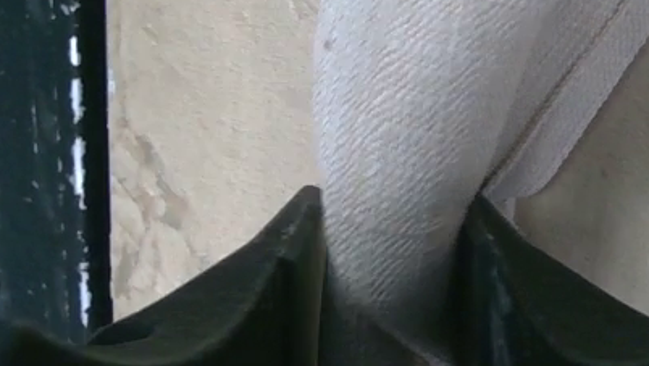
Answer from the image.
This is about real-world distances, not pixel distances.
Q: Distance between the point at column 305, row 220 and the point at column 572, row 13 please
Reply in plain English.
A: It's about 58 millimetres.
Q: How far apart are the point at column 44, row 120 and the point at column 383, row 110 in real space, point to point? Reply in plain English.
A: Somewhere around 147 millimetres.
Q: Please compare the point at column 383, row 110 and the point at column 207, row 89 and say which is nearer to the camera. Reply in plain English.
A: The point at column 383, row 110, it seems.
Q: distance camera the point at column 586, row 60
Reply in plain English.
A: The camera is 124 millimetres from the point at column 586, row 60.
Q: Where along the depth axis is the point at column 44, row 120, counting from the camera? Reply in plain English.
A: I'd estimate 225 millimetres.
Q: How far apart, point to point, are the point at column 586, row 60 and the point at column 263, row 334? Reply in plain English.
A: Looks like 78 millimetres.
Q: What's the distance to the point at column 263, row 334 from the camera position? Reply in plain English.
A: 88 millimetres.
Q: So how far away from us is the point at column 305, row 220 in this picture? Reply in plain English.
A: Its depth is about 124 millimetres.
